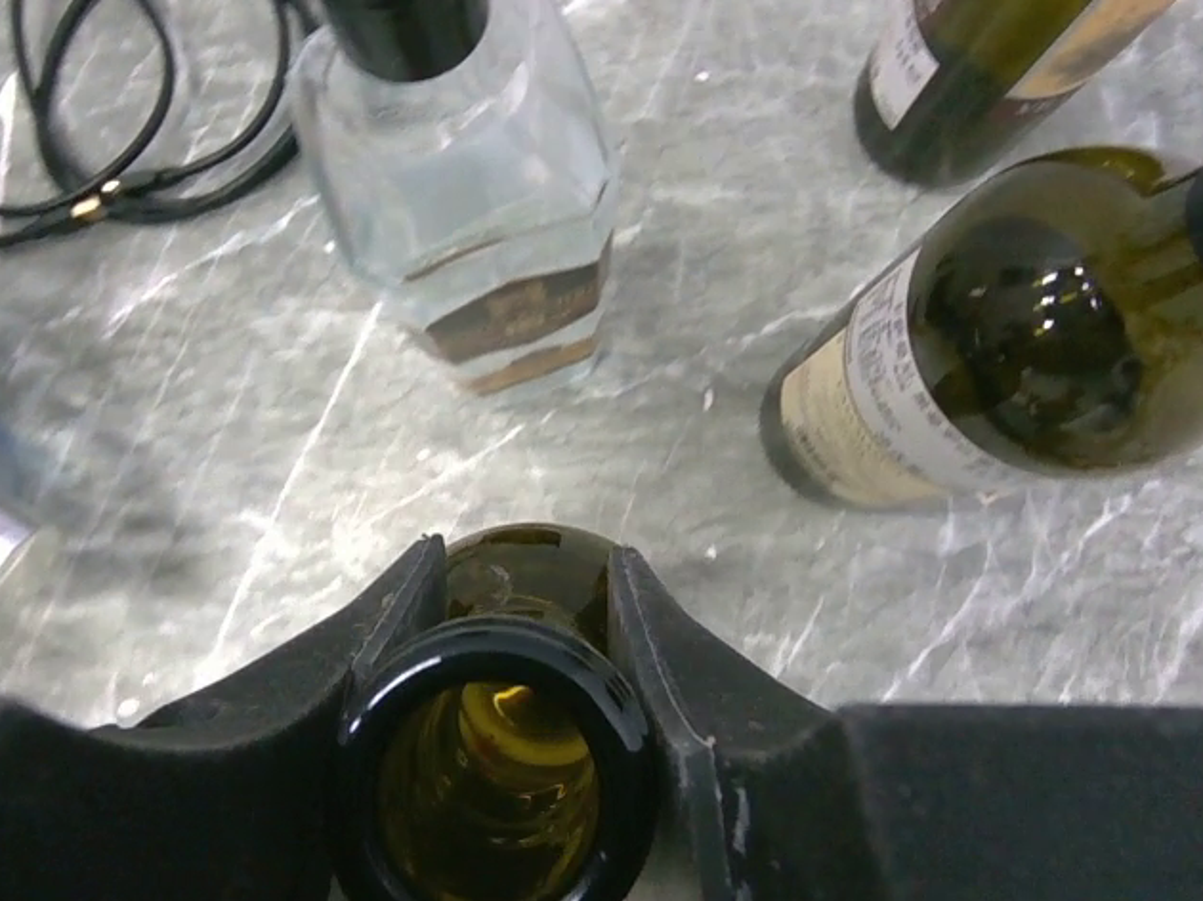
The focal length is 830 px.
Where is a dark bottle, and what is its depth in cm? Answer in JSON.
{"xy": [495, 829], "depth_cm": 10.1}
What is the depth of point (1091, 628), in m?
0.354
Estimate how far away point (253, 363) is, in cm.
38.0
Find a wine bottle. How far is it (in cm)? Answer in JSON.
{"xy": [1053, 348], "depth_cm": 16.5}
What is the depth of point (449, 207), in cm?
17.5
